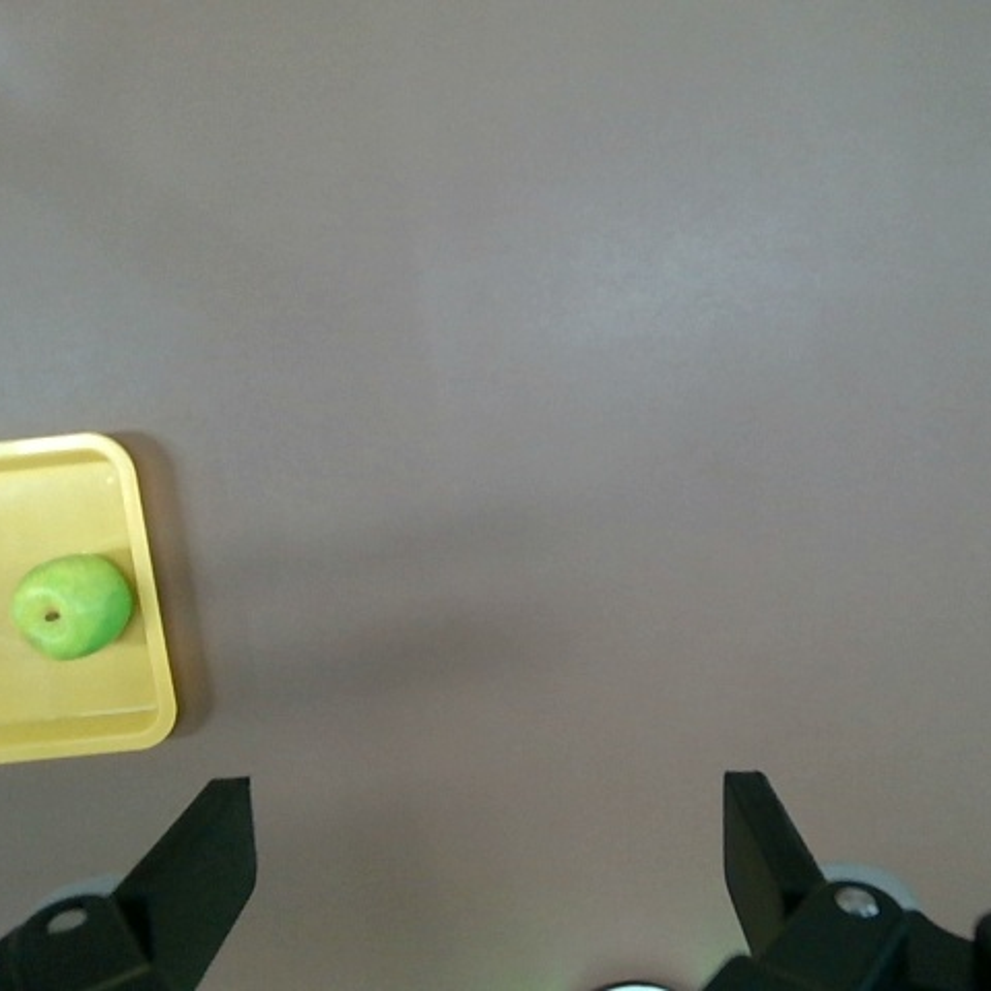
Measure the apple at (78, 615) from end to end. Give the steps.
Actual size ≈ 7.7 cm
Edges: (44, 563), (101, 648)
Size in the image = √((101 − 44)² + (648 − 563)²) = 102 px
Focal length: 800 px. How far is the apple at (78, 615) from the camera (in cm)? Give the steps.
Distance = focal length × actual size / size in the image = 800 × 7.7 / 102 = 60.4 cm
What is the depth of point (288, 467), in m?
0.65
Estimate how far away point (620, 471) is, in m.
0.65
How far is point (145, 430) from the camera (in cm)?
65.0
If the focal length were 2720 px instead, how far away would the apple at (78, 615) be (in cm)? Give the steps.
Distance = focal length × actual size / size in the image = 2720 × 7.7 / 102 = 205.3 cm
